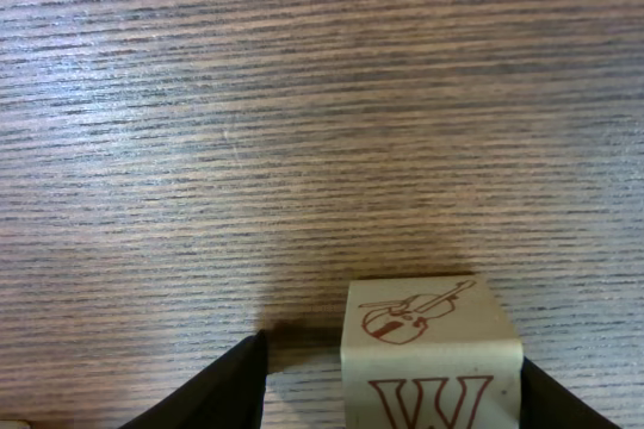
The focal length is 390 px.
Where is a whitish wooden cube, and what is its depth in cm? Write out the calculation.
Position in the image: (431, 341)
Edge pixels: (341, 352), (521, 352)
Size in pixels = 521 - 341 = 180 px
Actual size ≈ 3.2 cm
Depth = focal length · actual size / size in pixels = 390 · 3.2 / 180 = 6.9 cm
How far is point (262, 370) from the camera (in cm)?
9.3
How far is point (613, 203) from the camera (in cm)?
8.7
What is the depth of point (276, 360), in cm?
9.7
